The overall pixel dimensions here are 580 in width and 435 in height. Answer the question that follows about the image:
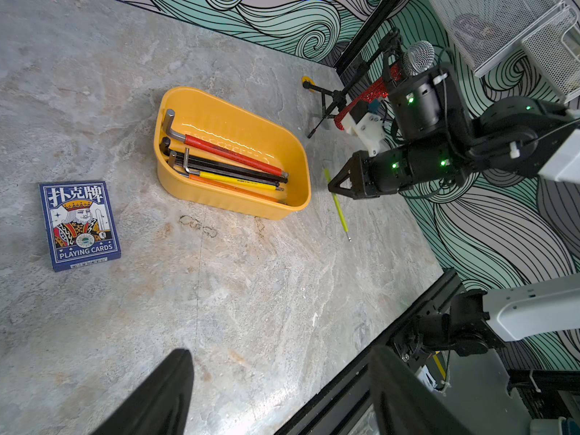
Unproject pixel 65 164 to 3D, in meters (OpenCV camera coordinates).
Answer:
(-0.275, -0.061, 0.287)

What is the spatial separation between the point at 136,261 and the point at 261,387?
0.218 m

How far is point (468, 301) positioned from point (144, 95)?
636mm

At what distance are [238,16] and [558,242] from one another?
0.888m

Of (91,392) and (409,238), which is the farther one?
(409,238)

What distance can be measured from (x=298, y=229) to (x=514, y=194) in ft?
1.830

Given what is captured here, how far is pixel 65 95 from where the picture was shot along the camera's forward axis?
1.044 ft

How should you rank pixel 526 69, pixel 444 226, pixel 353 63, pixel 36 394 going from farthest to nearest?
pixel 353 63
pixel 444 226
pixel 526 69
pixel 36 394

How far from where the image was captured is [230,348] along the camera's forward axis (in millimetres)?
308

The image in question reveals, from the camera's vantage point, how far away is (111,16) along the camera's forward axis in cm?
41.3

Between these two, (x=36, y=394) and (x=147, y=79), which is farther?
(x=147, y=79)

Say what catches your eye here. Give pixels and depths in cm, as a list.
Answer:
- yellow storage box (242, 133): 44.6 cm

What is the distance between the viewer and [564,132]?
0.830 ft

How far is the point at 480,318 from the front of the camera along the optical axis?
0.397 metres

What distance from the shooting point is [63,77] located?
1.070 feet

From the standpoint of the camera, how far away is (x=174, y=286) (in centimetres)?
30.1

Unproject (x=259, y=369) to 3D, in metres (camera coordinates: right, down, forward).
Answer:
(-0.041, 0.188, 0.318)

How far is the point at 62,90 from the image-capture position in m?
0.319
